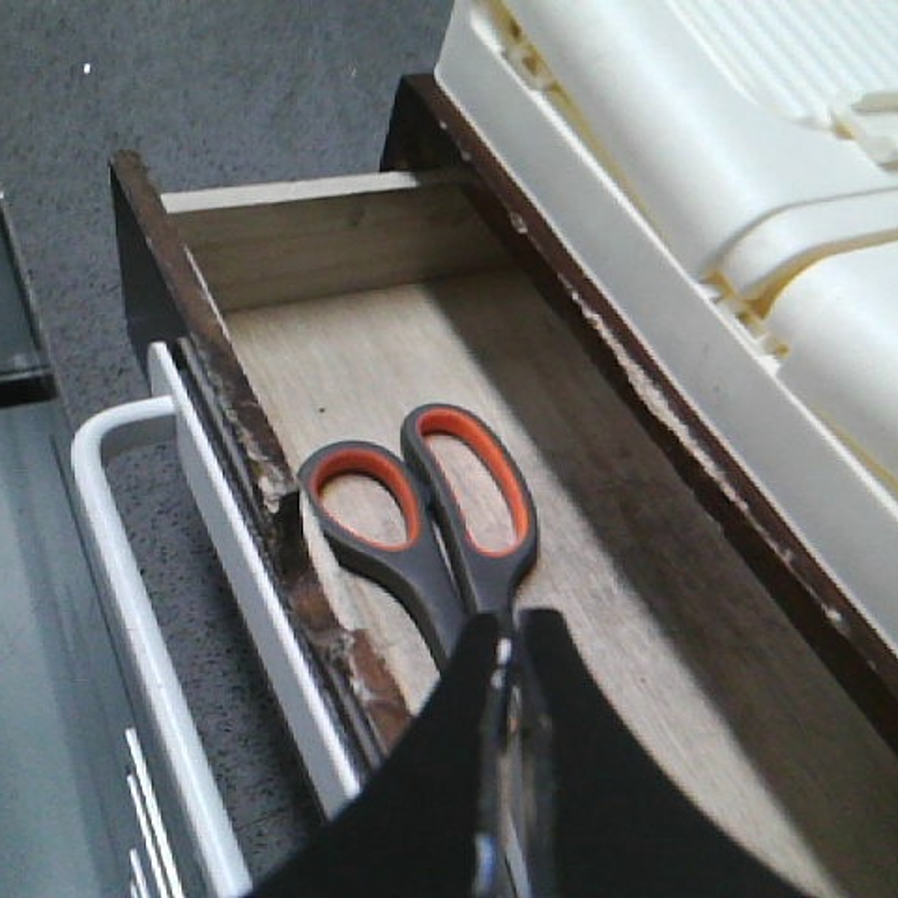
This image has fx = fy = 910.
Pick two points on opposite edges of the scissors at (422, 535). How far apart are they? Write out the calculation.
Physical span ≈ 6.7 cm
Endpoints: (355, 572), (523, 481)
Span in the image = sqrt((523 - 355)^2 + (572 - 481)^2) = 191 px
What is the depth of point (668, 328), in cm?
25.2
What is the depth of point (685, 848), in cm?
6.5
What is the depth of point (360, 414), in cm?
32.7
